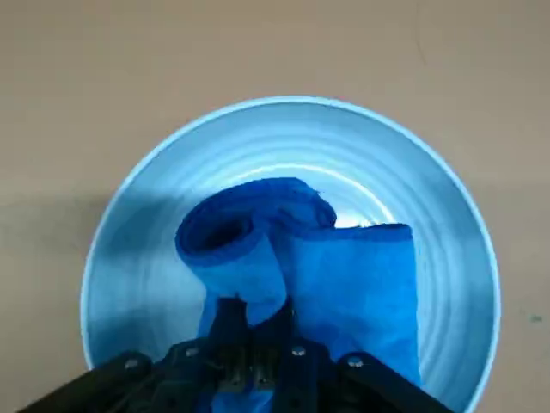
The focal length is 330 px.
does the spot at pixel (388, 61) sit further than 40 centimetres away from the lens No
The spot at pixel (479, 381) is how far from the spot at pixel (536, 212)? 10.1 centimetres
The spot at pixel (63, 119) to the spot at pixel (400, 173), how far? 18.1 centimetres
So how far away from us is the spot at pixel (430, 285) in this picture? 17.7 centimetres
what is distance of the spot at pixel (400, 173) to the camera 17.0 centimetres
camera to the spot at pixel (479, 381) distance pls 15.9 centimetres
Estimate the true distance between the spot at pixel (430, 285) and the spot at pixel (388, 61). 12.6 centimetres
Given 30 centimetres, is the spot at pixel (514, 213) nearer the camera than that? Yes
